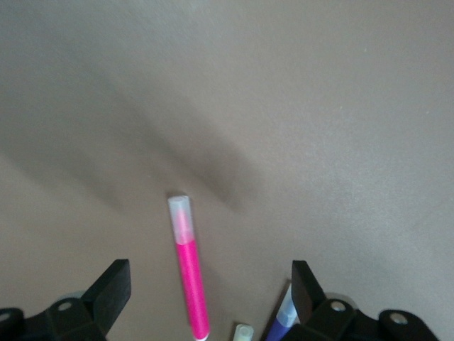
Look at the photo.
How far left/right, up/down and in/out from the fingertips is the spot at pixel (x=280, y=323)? Move 5.5cm right, 7.5cm down and 6.8cm forward.
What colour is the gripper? The gripper is black.
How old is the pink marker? I can't tell the pink marker's age from the photo.
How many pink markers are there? There is one pink marker.
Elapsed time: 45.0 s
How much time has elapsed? The elapsed time is 45.0 s.
